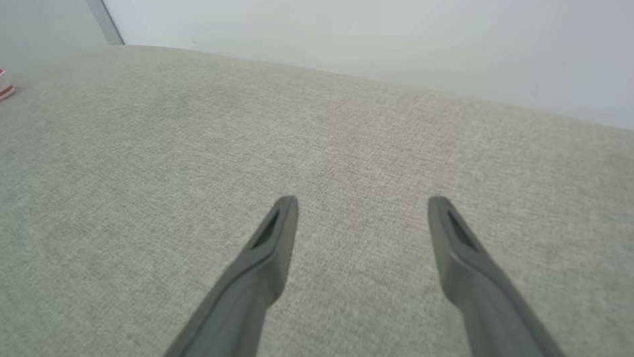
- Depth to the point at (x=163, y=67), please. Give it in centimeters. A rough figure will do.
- 38 centimeters
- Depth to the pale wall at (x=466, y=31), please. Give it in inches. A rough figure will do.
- 15 inches
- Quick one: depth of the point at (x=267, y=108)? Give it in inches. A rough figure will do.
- 11 inches
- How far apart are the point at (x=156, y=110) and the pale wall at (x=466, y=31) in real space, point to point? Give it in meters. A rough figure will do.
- 0.35 meters
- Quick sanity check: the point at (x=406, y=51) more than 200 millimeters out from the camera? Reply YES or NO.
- YES
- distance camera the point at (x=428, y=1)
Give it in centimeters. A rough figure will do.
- 39 centimeters
